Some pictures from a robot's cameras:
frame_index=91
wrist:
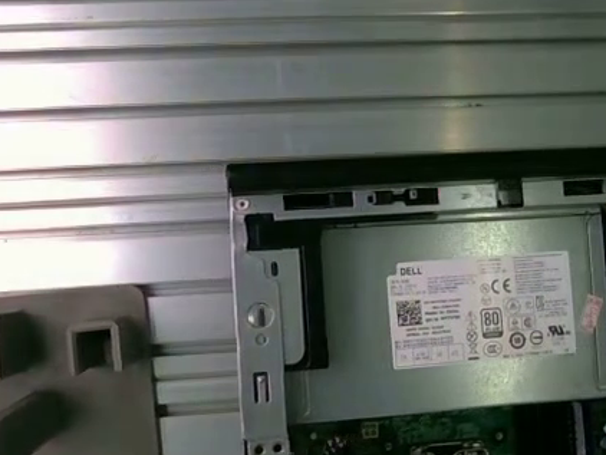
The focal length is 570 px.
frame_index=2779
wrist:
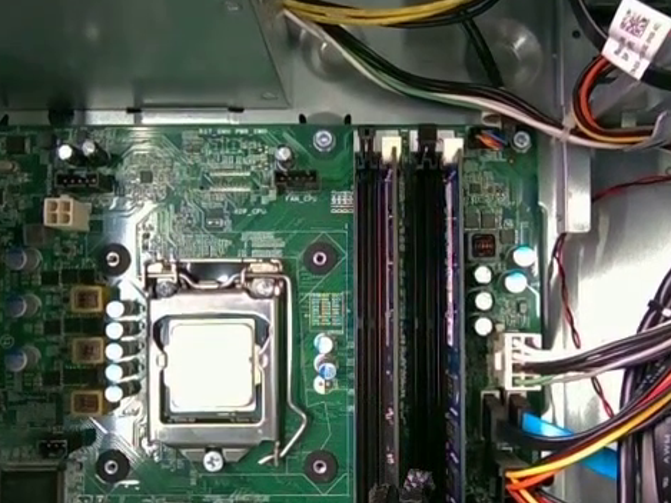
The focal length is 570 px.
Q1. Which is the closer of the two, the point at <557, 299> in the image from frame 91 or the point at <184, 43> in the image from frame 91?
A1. the point at <557, 299> in the image from frame 91

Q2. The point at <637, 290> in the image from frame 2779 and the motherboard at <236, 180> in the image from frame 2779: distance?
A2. 16.2 cm

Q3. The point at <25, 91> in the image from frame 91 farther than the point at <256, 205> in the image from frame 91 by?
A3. 15.7 cm

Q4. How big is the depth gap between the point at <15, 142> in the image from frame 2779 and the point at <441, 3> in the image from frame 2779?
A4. 3.1 cm

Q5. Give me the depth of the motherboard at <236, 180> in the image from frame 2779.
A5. 21.2 cm

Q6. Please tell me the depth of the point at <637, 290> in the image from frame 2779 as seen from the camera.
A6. 21.9 cm

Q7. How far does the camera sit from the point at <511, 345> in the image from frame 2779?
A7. 17.9 cm

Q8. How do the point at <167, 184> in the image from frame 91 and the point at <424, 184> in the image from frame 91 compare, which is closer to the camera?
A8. the point at <424, 184> in the image from frame 91

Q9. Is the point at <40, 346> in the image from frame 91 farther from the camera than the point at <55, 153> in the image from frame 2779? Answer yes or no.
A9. yes

